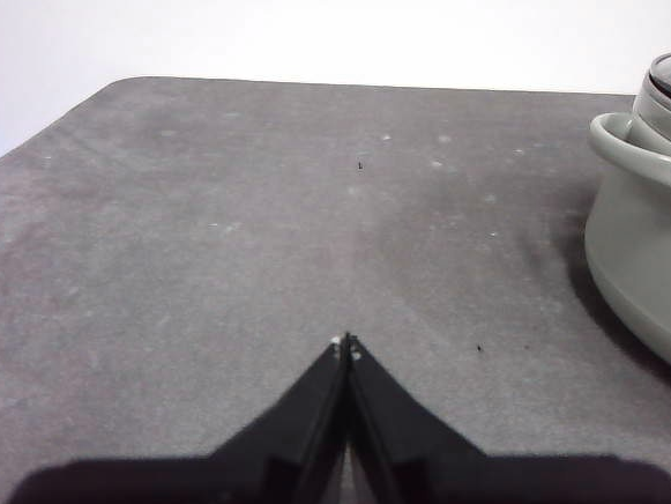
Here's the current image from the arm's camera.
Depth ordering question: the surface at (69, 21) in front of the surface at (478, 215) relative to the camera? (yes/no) no
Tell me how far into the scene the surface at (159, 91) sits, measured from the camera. 686 mm
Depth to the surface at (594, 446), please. 248 mm
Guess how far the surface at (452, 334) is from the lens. 311 mm
